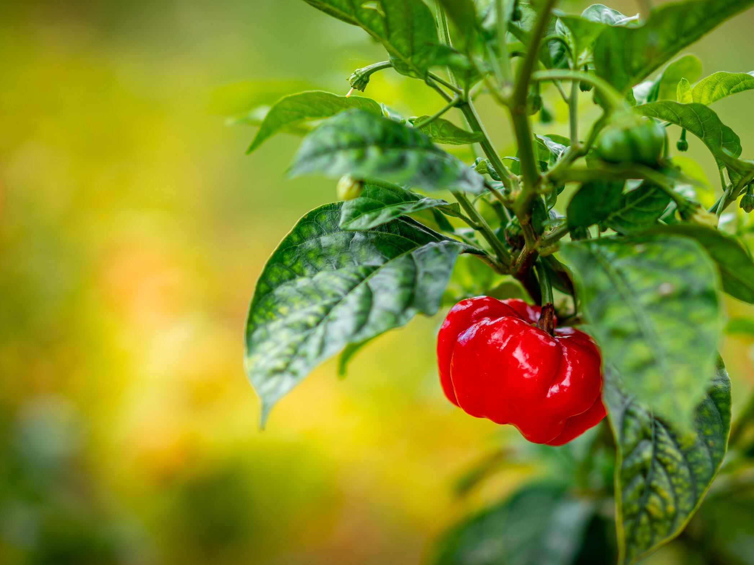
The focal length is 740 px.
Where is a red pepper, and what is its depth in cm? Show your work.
Location: (521, 369)
Endpoints: (441, 326), (604, 415)
Span in pixels = √((604 − 441)² + (415 − 326)²) = 186 px
Actual span ≈ 5.8 cm
Distance from the camera = focal length × actual span / span in pixels = 740 × 5.8 / 186 = 23.1 cm
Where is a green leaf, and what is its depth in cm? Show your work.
Location: (337, 294)
Endpoints: (245, 357), (436, 233)
Span in pixels = √((436 − 245)² + (357 − 233)²) = 228 px
Actual span ≈ 6.2 cm
Distance from the camera = focal length × actual span / span in pixels = 740 × 6.2 / 228 = 20.1 cm
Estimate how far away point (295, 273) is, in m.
0.21
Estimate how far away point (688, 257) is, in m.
0.18
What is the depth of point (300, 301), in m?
0.20
